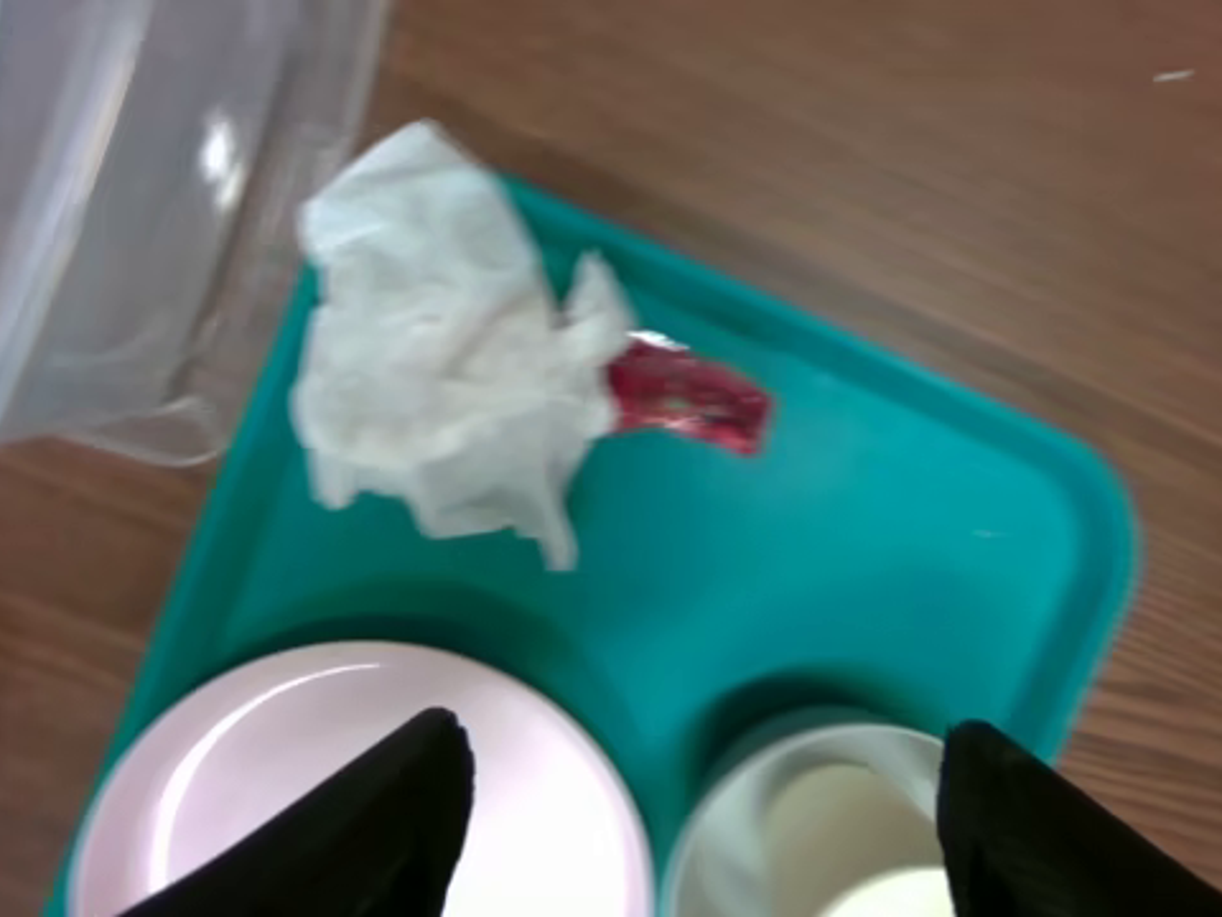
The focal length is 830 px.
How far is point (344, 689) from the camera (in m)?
0.28
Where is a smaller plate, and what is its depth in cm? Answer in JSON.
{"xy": [288, 714], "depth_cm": 27.8}
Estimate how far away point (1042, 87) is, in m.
0.29
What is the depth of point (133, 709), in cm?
27.3
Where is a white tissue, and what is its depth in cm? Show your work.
Pixel: (454, 406)
Edge pixels: (410, 507), (493, 178)
Apparent size = √((493 - 410)² + (507 - 178)²) = 339 px
Real size ≈ 10.6 cm
Depth = focal length × real size / apparent size = 830 × 10.6 / 339 = 26.0 cm
